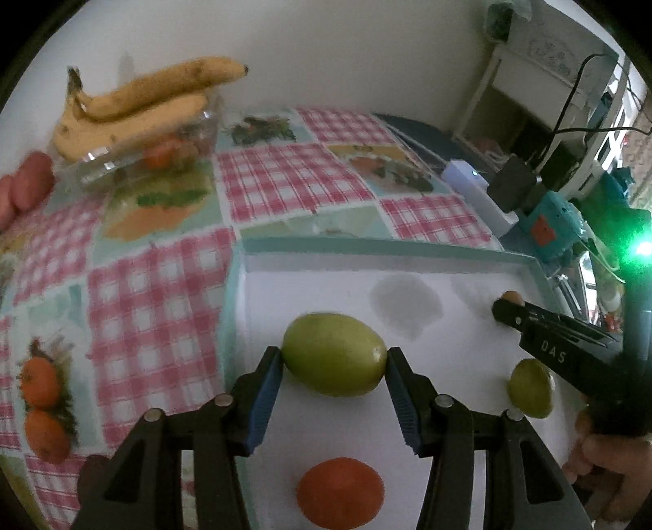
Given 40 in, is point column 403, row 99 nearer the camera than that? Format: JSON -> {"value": true}
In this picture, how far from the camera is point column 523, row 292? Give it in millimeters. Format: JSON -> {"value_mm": 210}
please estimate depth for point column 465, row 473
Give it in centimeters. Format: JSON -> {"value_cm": 4}
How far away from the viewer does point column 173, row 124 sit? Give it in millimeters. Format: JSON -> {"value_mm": 154}
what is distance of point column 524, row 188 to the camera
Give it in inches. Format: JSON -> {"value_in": 8}
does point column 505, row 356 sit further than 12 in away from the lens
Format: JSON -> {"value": false}
